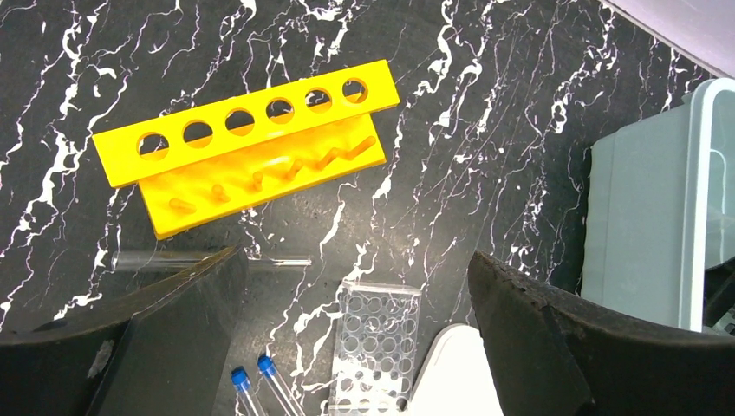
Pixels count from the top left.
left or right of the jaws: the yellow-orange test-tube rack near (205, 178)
left
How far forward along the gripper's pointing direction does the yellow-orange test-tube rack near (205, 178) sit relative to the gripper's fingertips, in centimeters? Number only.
16.3
